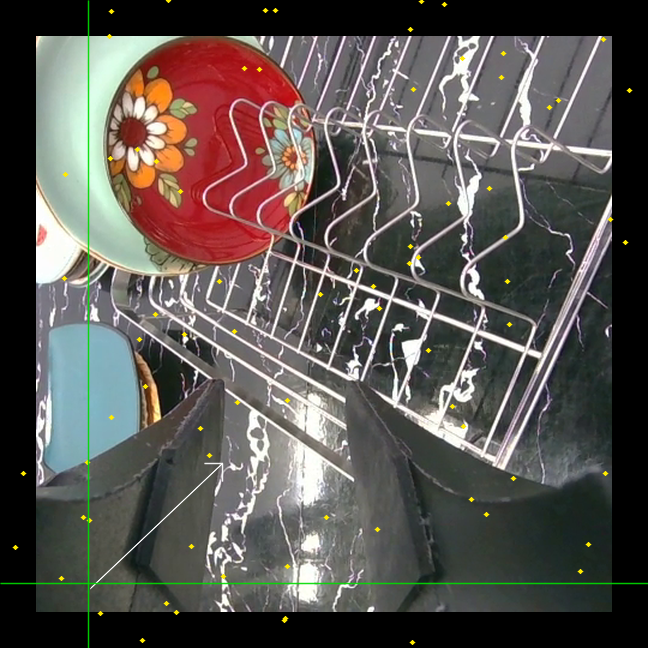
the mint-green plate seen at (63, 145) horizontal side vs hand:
left
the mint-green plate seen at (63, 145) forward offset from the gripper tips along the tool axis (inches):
7.9
